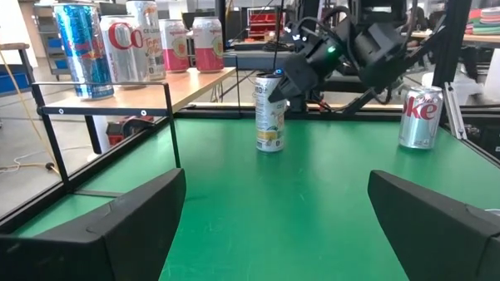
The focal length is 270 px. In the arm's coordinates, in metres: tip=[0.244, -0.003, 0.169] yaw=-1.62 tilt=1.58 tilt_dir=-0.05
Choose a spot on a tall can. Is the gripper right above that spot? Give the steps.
Tall can: pixel (76, 15)
Going straight down, the gripper lands: below the image
Gap right in the image: about -0.253 m
Gap up in the image: about 0.299 m
Image right, in the arm's axes = (cos(yaw), sin(yaw)) = (cos(-1.62), sin(-1.62)) = (-0.049, -0.999)
Image up, in the arm's axes = (-sin(yaw), cos(yaw)) = (0.999, -0.049)
Move = gap right * image right + gap up * image up = -0.253 * (-0.049, -0.999) + 0.299 * (0.999, -0.049) = (0.311, 0.238) m
Target = tip + move = (0.244, -0.003) + (0.311, 0.238) = (0.555, 0.235) m
Distance to move = sqrt(0.311^2 + 0.238^2) = 0.392 m
Lined up (within 0.02 m)? 0.392 >= 0.02, so no
